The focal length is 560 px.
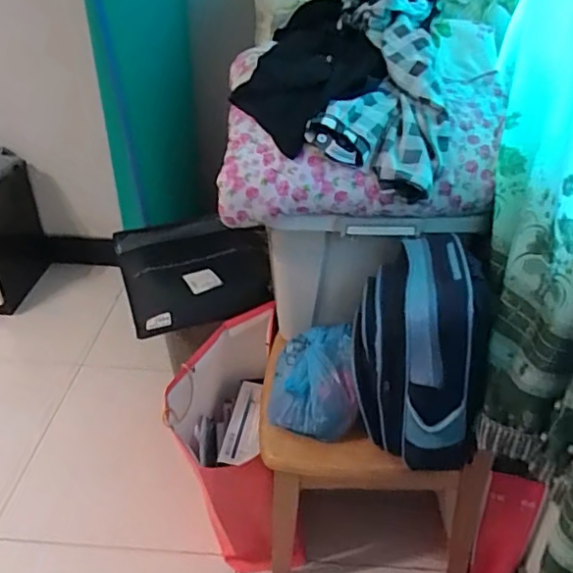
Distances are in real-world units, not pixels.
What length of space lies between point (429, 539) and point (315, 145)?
913 mm

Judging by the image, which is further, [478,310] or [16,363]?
[16,363]

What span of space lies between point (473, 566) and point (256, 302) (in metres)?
0.733

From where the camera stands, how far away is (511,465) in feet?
3.294

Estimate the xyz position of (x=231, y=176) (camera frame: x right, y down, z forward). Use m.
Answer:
(-0.092, -0.182, 0.932)

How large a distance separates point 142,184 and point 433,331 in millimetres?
1116

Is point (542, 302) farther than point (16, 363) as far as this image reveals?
No

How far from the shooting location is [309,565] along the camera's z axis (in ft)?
4.137

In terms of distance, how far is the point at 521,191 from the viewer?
92.1 cm

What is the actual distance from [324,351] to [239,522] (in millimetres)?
375

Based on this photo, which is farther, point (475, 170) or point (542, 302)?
point (475, 170)

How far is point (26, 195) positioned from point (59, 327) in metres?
0.482

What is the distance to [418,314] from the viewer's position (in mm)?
825

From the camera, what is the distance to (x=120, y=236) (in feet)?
5.417

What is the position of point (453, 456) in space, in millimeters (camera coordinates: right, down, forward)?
(273, 278, 922)

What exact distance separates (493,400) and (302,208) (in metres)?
0.436

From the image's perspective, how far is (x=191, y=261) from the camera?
150.2 cm

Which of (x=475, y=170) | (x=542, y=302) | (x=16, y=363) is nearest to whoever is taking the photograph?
(x=542, y=302)

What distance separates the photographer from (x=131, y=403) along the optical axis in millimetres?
1806

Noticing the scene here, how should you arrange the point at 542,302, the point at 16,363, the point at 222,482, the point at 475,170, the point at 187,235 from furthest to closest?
the point at 16,363 → the point at 187,235 → the point at 222,482 → the point at 475,170 → the point at 542,302

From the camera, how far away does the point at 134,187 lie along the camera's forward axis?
5.527 feet

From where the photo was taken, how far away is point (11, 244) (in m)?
2.066

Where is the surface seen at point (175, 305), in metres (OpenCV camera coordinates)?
(-0.270, 0.046, 1.369)
